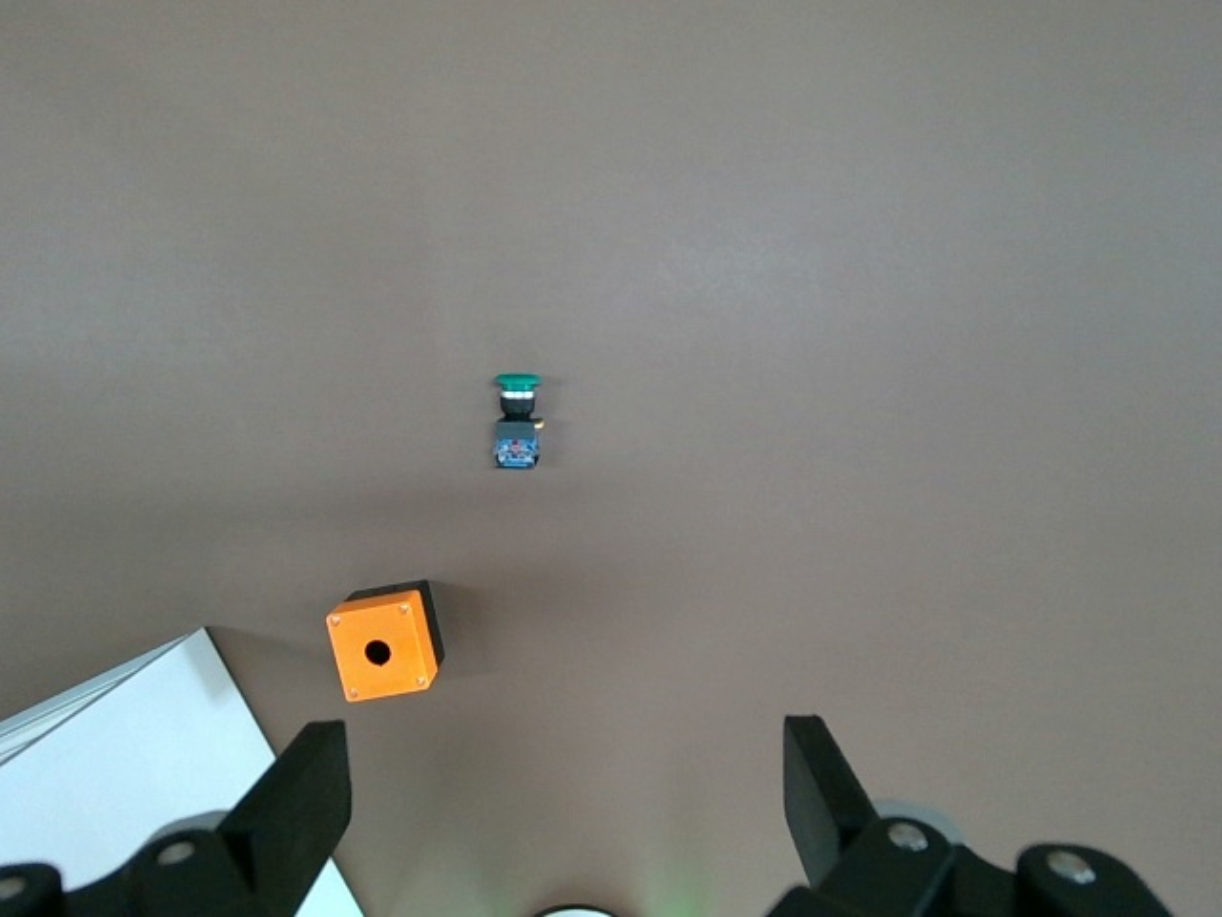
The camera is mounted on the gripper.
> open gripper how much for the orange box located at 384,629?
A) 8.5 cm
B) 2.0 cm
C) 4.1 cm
A) 8.5 cm
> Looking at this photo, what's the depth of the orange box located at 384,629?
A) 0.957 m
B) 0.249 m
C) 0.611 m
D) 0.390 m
C) 0.611 m
